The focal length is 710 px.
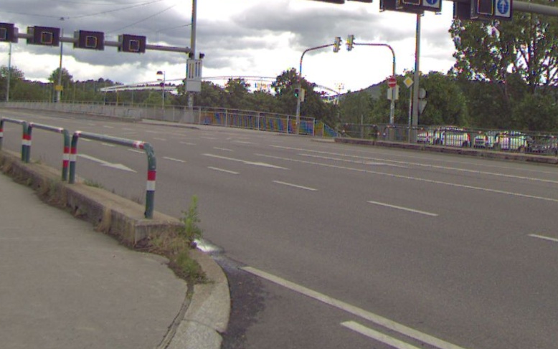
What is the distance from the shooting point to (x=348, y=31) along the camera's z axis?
46.5 meters

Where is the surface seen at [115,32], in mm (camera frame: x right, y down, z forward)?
(-12282, -10156, 51611)

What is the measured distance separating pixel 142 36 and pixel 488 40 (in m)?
35.0

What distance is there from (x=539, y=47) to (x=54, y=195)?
214 feet

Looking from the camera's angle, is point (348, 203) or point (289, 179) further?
point (289, 179)

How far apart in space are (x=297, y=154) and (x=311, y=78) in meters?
40.4

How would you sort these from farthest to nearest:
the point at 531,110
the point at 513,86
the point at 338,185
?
the point at 513,86 > the point at 531,110 > the point at 338,185

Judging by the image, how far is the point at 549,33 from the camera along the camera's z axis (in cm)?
6941

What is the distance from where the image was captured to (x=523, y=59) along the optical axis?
72735mm

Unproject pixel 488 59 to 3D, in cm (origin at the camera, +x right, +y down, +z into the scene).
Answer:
(2128, -1131, 7202)

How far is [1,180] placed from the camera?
34.6ft

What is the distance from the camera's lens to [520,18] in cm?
6910

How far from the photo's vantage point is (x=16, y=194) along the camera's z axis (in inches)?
359

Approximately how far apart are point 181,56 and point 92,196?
47749mm

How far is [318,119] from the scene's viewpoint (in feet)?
187

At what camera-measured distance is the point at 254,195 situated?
10461 mm

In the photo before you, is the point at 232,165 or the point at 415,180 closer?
the point at 415,180

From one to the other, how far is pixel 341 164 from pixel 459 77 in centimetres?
6378

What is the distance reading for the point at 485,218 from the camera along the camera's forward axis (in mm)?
9062

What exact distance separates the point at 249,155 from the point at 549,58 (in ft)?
226

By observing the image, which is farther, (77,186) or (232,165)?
(232,165)

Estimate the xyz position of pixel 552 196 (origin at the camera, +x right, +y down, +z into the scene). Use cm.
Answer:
(440, 31, 1172)

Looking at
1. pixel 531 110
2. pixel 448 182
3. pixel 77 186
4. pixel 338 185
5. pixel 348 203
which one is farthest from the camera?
pixel 531 110
